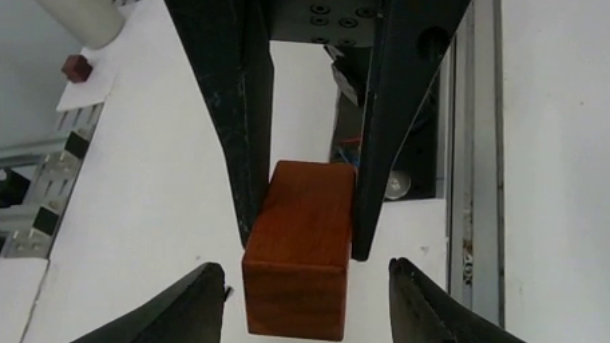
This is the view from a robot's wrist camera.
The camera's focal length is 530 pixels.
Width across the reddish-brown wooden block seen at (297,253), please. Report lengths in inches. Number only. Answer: 1.2
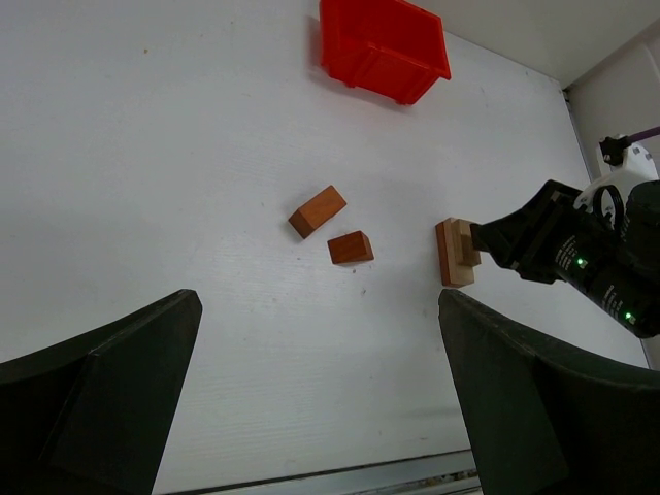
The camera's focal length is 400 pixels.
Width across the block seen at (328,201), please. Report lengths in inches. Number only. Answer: 1.2
